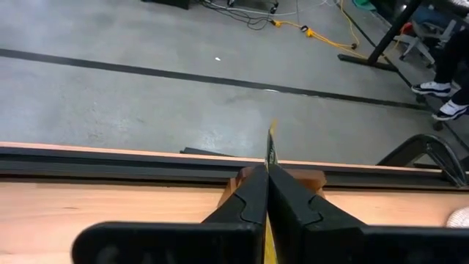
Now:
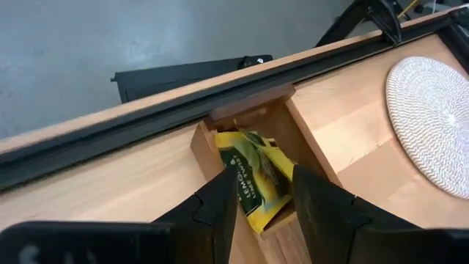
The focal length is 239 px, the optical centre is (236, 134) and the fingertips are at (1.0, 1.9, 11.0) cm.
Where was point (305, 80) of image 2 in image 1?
[345, 187]
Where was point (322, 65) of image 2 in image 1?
[366, 179]
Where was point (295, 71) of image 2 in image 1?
[336, 175]
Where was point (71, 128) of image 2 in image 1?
[134, 153]
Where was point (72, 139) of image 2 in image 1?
[131, 160]
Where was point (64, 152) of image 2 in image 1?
[119, 166]
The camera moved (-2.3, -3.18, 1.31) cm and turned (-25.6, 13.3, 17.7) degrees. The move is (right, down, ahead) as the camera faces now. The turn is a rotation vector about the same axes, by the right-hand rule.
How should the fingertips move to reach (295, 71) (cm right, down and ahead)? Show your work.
Same point in image 1: (336, 175)
Lens distortion: small
With the camera's turn undone = (336, 175) rotated by (25.6, -13.3, -17.7) degrees = (270, 44)
Shift in y = 44 - 71 = -27 px
Pixels from centre = 44 - 134 = -90 px
Depth = (focal length * move down - pixels from centre * move ahead) / shift = (239 * (-3.18) - (-90) * 1.31) / (-27) = (-760.02 - (-117.9)) / (-27) = -642.12 / (-27) = 23.8 cm
Right of the camera = (x - centre x) * depth / focal length = (295 - 236) * 23.8 / 239 = 5.9 cm
Down from the camera = (y - centre y) * depth / focal length = (71 - 134) * 23.8 / 239 = -6.3 cm
Offset = (right, down, depth) - fingertips = (5.9, -6.3, 23.8) - (1.0, 1.9, 11.0) = (4.9, -8.2, 12.8) cm
Between the fingers? no
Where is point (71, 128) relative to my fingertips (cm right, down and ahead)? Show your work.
Same point in image 1: (134, 153)
Lens distortion: small
With the camera's turn undone = (134, 153) rotated by (25.6, -13.3, -17.7) degrees = (49, 85)
Shift in y = 85 - 128 = -43 px
Pixels from centre = 85 - 134 = -49 px
Depth = (focal length * move down - pixels from centre * move ahead) / shift = (239 * (-3.18) - (-49) * 1.31) / (-43) = (-760.02 - (-64.19)) / (-43) = -695.83 / (-43) = 16.2 cm
Right of the camera ≈ -11.4 cm
Down from the camera ≈ -0.4 cm
Offset = (right, down, depth) - fingertips = (-11.4, -0.4, 16.2) - (1.0, 1.9, 11.0) = (-12.4, -2.3, 5.2) cm
Between the fingers? no
